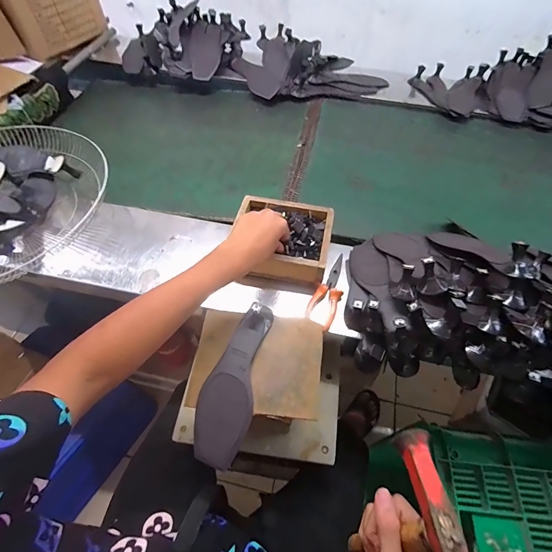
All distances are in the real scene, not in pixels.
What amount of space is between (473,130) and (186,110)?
0.809 m

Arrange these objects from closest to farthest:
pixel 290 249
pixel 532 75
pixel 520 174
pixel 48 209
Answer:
pixel 290 249 → pixel 48 209 → pixel 520 174 → pixel 532 75

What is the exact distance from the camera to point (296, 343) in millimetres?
496

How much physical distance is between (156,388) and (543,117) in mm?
1417

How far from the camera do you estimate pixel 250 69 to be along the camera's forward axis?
1009 mm

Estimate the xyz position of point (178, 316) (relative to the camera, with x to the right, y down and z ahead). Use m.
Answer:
(-0.126, 0.053, 0.423)

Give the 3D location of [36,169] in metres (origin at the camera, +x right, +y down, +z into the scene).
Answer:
(-0.519, -0.232, 0.718)

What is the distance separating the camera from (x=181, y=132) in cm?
83.8

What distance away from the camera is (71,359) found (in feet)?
1.187

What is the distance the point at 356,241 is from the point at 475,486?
1.724 feet

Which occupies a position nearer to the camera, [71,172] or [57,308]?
[71,172]

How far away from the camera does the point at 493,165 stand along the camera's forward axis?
0.837 m

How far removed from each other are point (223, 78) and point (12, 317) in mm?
1289

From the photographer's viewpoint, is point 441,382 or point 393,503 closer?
point 393,503

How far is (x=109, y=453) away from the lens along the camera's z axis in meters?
0.975

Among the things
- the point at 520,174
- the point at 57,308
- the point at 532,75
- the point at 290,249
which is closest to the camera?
the point at 290,249

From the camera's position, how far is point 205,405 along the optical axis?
0.449m

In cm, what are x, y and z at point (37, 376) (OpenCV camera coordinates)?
(-24.9, 10.6, 34.9)

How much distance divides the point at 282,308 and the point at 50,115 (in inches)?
35.06

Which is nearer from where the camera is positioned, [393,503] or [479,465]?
[393,503]

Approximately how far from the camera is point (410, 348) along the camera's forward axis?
0.475 meters

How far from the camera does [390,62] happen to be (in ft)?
5.452

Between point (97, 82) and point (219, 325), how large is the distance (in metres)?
1.066
